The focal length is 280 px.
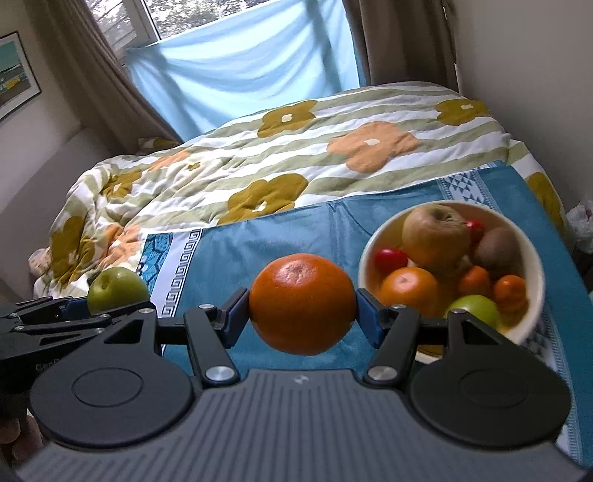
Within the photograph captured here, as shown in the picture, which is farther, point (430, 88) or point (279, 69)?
point (279, 69)

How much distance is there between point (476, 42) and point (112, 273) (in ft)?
4.525

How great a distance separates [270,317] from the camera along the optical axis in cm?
11.7

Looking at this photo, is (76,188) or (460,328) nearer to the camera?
(460,328)

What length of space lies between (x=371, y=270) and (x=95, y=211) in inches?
44.48

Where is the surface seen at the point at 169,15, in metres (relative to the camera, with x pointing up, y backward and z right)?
(1.212, -1.078, -0.739)

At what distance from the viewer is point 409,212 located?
1.008 feet

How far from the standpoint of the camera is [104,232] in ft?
2.914

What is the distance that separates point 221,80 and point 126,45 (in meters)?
0.691

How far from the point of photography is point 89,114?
1.270 metres

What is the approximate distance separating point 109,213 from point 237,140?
644mm

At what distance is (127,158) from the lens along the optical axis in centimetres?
136.3

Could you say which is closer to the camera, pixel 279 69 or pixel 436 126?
pixel 436 126

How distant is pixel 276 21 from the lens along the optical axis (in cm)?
116.3

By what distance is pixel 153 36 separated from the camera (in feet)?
3.763

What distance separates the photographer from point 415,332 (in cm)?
7.7

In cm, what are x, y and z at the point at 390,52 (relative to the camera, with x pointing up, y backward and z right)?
(88.4, -112.2, 45.4)

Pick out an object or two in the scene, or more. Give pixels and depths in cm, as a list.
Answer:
- pale blue sheet (245, 71): 135.3 cm
